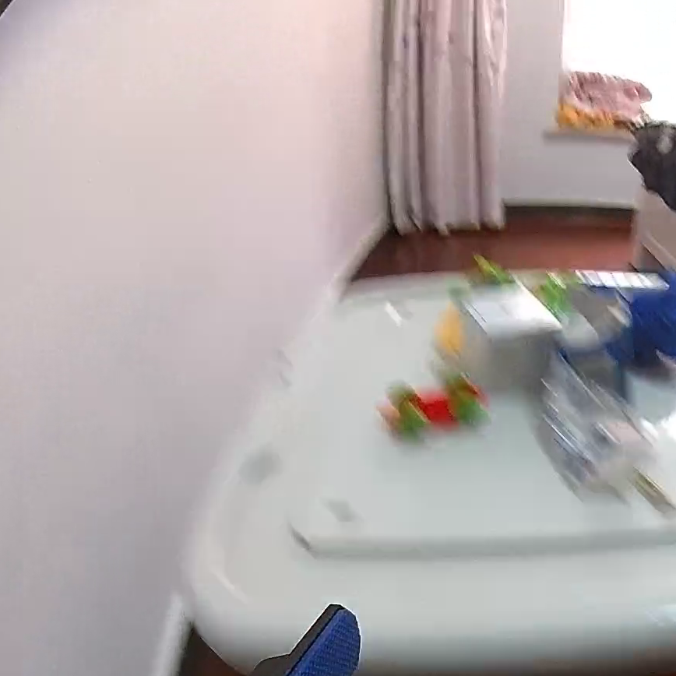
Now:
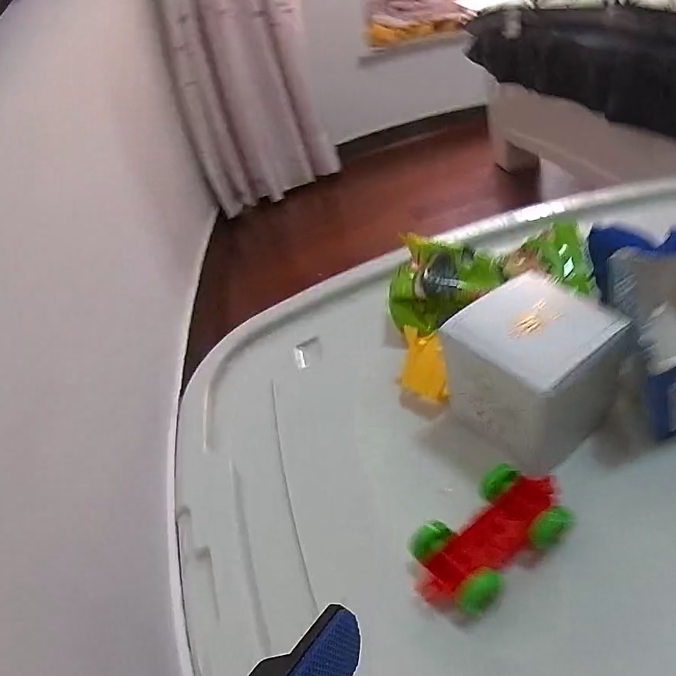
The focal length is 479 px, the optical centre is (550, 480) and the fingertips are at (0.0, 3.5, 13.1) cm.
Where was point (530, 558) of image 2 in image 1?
[448, 424]
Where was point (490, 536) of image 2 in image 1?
[431, 401]
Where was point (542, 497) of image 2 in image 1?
[471, 395]
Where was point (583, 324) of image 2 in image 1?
[537, 318]
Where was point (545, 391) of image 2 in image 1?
[491, 338]
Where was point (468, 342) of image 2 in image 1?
[468, 308]
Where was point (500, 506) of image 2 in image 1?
[447, 393]
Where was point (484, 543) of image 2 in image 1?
[426, 404]
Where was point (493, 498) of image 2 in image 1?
[446, 389]
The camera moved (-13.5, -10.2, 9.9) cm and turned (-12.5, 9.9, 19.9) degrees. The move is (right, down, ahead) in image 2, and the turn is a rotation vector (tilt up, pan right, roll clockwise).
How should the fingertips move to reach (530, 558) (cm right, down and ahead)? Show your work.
Match in image 1: (448, 424)
Lens distortion: small
Corrected for the turn = (448, 424) rotated by (12.5, -9.9, -19.9) degrees = (318, 367)
Disparity in x = 318 - 530 = -212 px
Pixels from centre = 318 - 550 = -232 px
Depth = (focal length · move right - pixels from centre · move ahead) / disparity = (479 · (-13.5) - (-232) · 9.9) / (-212) = (-6466.5 - (-2296.8)) / (-212) = -4169.7 / (-212) = 19.7 cm
Right of the camera = (x - centre x) · depth / focal length = (530 - 550) · 19.7 / 479 = -0.8 cm
Down from the camera = (y - centre y) · depth / focal length = (558 - 480) · 19.7 / 479 = 3.2 cm
Offset = (right, down, depth) - fingertips = (-0.8, 3.2, 19.7) - (0.0, 3.5, 13.1) = (-0.8, -0.3, 6.6) cm
Would the fingertips close on that exact spot? no
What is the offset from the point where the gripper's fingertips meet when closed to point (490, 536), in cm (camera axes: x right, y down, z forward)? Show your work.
Match in image 1: (431, 401)
Lens distortion: small
Corrected for the turn = (431, 401) rotated by (12.5, -9.9, -19.9) degrees = (288, 348)
Disparity in x = 288 - 490 = -202 px
Pixels from centre = 288 - 550 = -262 px
Depth = (focal length · move right - pixels from centre · move ahead) / disparity = (479 · (-13.5) - (-262) · 9.9) / (-202) = (-6466.5 - (-2593.8)) / (-202) = -3872.7 / (-202) = 19.2 cm
Right of the camera = (x - centre x) · depth / focal length = (490 - 550) · 19.2 / 479 = -2.4 cm
Down from the camera = (y - centre y) · depth / focal length = (536 - 480) · 19.2 / 479 = 2.2 cm
Offset = (right, down, depth) - fingertips = (-2.4, 2.2, 19.2) - (0.0, 3.5, 13.1) = (-2.4, -1.3, 6.1) cm
Would the fingertips close on that exact spot? no
